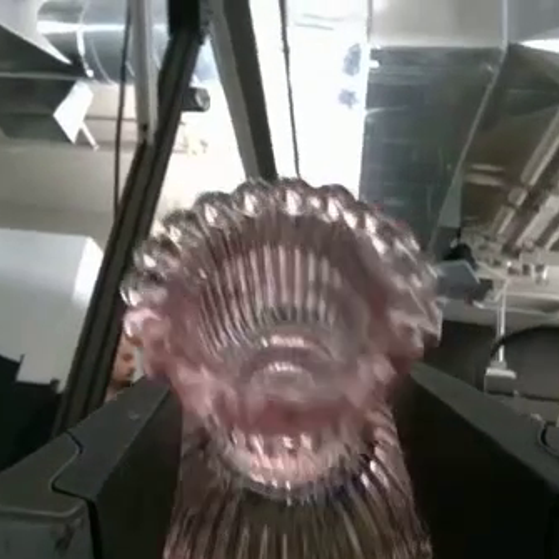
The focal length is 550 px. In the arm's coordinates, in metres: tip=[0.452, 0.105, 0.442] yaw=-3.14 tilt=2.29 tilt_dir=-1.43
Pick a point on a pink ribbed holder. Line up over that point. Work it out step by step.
Pink ribbed holder: at (281, 317)
Going straight down, the gripper lands at: (293, 439)
Error right in the picture ≈ -0.006 m
Error up in the picture ≈ -0.005 m (measured in the arm's xy plane; from this camera angle, the point appears above the landing spot)
Picture right, in the arm's axes = (cos(yaw), sin(yaw)) = (cos(-3.14), sin(-3.14)) = (-1.000, -0.002)
Picture up, in the arm's axes = (-sin(yaw), cos(yaw)) = (0.002, -1.000)
Move = error right × picture right + error up × picture up = -0.006 × (-1.000, -0.002) + (-0.005) × (0.002, -1.000) = (0.006, 0.005) m
Target = tip + move = (0.452, 0.105) + (0.006, 0.005) = (0.458, 0.110) m
Distance to move = √(0.006² + 0.005²) = 0.008 m
Lined up before moving (within 0.02 m)? 0.008 < 0.02, so yes
